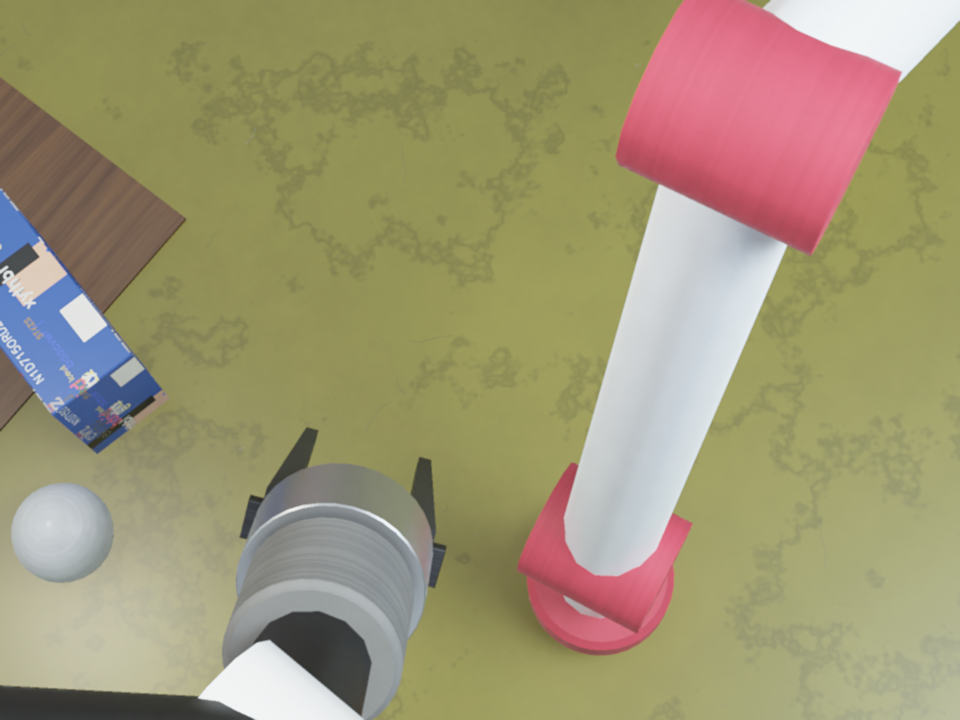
Please tell me the depth of the ball at (62, 532) as seen from the camera.
92.8 centimetres
Estimate the distance from the camera to the spot at (862, 74).
49.8 centimetres
Is the spot at (592, 400) out past 60 centimetres from the camera? Write 1 for yes and 0 for no.
1
